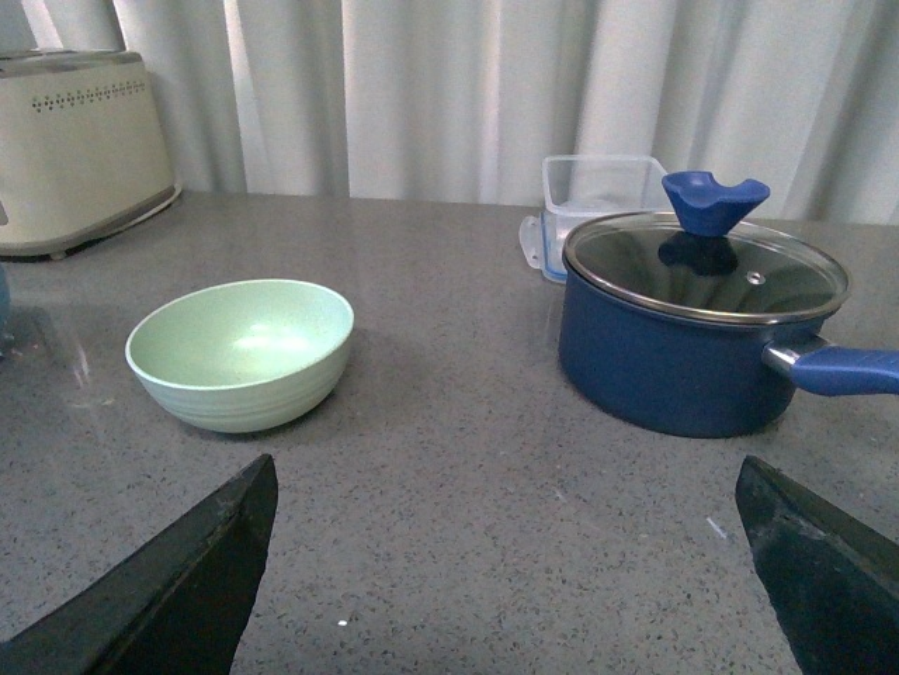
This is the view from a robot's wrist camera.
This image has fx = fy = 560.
Relative to the gripper, how far over to the left or right is the dark blue saucepan near (x=691, y=322)? No need to be exact. -> The left-right offset of the dark blue saucepan near (x=691, y=322) with respect to the end effector is 12 centimeters right.
distance gripper fingertips→the green bowl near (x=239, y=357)? No need to be exact. -> The distance separating the green bowl from the fingertips is 34 centimeters.
Along the approach vector, what's the offset from the TCP to the dark blue saucepan near (x=691, y=322)? No need to be exact. -> Along where the gripper points, the separation between its tips and the dark blue saucepan near (x=691, y=322) is 19 centimeters.
